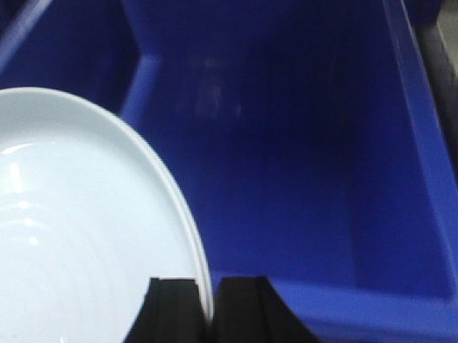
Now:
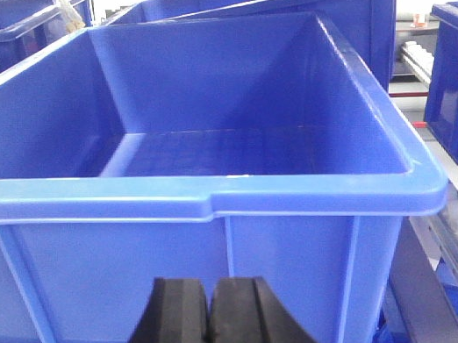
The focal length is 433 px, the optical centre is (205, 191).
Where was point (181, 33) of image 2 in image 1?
out of view
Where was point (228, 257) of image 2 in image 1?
hidden
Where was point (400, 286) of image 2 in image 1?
hidden
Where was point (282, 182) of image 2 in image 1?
[322, 298]
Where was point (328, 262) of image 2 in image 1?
[354, 342]
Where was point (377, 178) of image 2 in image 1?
[420, 304]
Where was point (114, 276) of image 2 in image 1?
hidden
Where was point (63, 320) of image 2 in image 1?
hidden
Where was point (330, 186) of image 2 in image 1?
[370, 310]
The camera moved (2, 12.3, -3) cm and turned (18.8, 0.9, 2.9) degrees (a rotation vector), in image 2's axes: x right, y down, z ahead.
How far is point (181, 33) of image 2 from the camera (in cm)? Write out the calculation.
In image 1: out of view, so can't triangulate
Depth ≈ 62.6 cm
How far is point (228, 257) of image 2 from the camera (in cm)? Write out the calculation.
In image 1: hidden, so can't triangulate
Depth ≈ 24.6 cm
